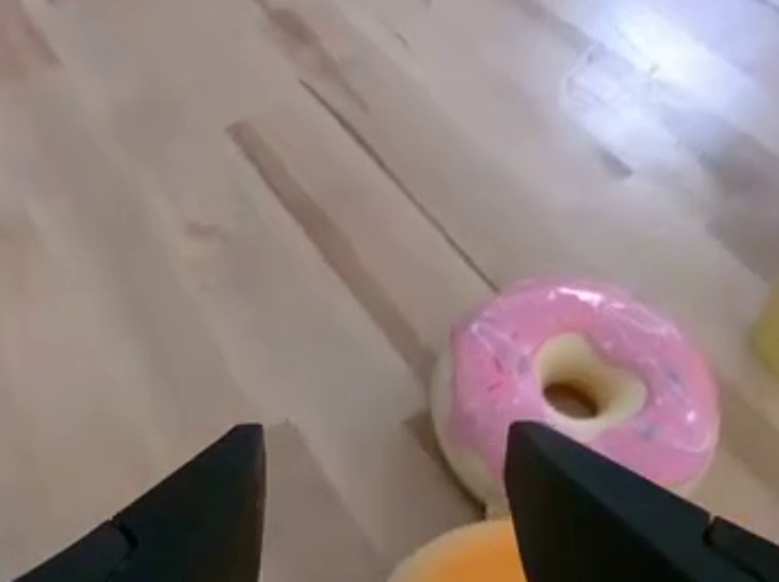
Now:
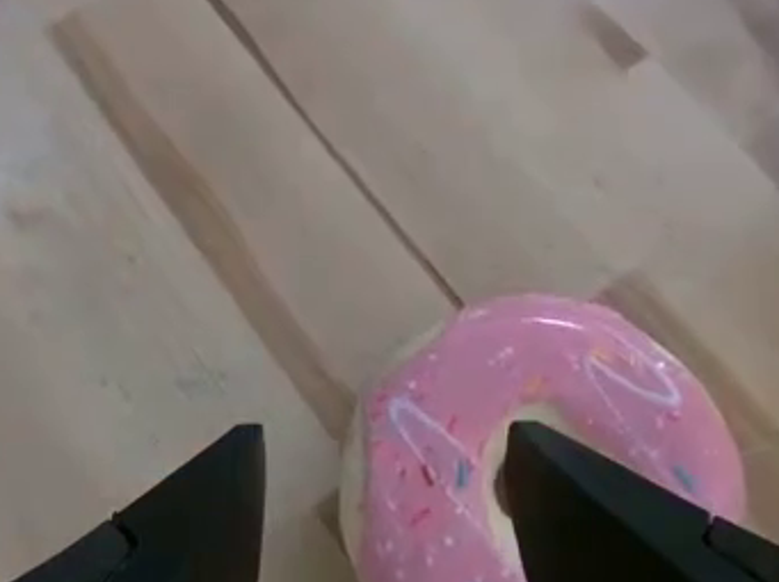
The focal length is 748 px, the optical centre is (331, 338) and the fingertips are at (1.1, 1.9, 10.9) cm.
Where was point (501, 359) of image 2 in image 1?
[547, 300]
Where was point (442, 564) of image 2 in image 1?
[511, 413]
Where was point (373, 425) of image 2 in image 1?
[459, 335]
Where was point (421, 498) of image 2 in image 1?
[494, 376]
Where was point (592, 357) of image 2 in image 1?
[608, 306]
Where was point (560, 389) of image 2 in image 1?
[588, 321]
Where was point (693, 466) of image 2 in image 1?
[680, 370]
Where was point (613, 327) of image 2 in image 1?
[621, 297]
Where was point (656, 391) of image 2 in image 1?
[654, 327]
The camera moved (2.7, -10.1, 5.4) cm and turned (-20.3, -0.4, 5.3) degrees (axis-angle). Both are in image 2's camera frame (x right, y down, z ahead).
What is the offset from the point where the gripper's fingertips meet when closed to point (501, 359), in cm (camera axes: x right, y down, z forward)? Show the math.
In image 1: (547, 300)
Lens distortion: small
Without the rotation = (547, 300) rotated by (20.3, 0.4, -5.3) degrees = (555, -6)
Parallax in y = -6 - 359 = -365 px
Pixels from centre = -6 - 338 = -344 px
Depth = (focal length * move down - pixels from centre * move ahead) / parallax = (748 * (-10.1) - (-344) * 5.4) / (-365) = (-7554.8 - (-1857.6)) / (-365) = -5697.2 / (-365) = 15.6 cm
Right of the camera = (x - centre x) * depth / focal length = (501 - 331) * 15.6 / 748 = 3.5 cm
Down from the camera = (y - centre y) * depth / focal length = (359 - 338) * 15.6 / 748 = 0.4 cm
Offset = (right, down, depth) - fingertips = (3.5, 0.4, 15.6) - (1.1, 1.9, 10.9) = (2.4, -1.5, 4.7) cm
Would the fingertips close on that exact spot? no
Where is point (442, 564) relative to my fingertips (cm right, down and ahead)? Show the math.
In image 1: (511, 413)
Lens distortion: small
Without the rotation = (511, 413) rotated by (20.3, 0.4, -5.3) degrees = (516, 126)
Parallax in y = 126 - 564 = -438 px
Pixels from centre = 126 - 338 = -212 px
Depth = (focal length * move down - pixels from centre * move ahead) / parallax = (748 * (-10.1) - (-212) * 5.4) / (-438) = (-7554.8 - (-1144.8)) / (-438) = -6410 / (-438) = 14.6 cm
Right of the camera = (x - centre x) * depth / focal length = (442 - 331) * 14.6 / 748 = 2.2 cm
Down from the camera = (y - centre y) * depth / focal length = (564 - 338) * 14.6 / 748 = 4.4 cm
Offset = (right, down, depth) - fingertips = (2.2, 4.4, 14.6) - (1.1, 1.9, 10.9) = (1.1, 2.5, 3.7) cm
Would the fingertips close on that exact spot? no
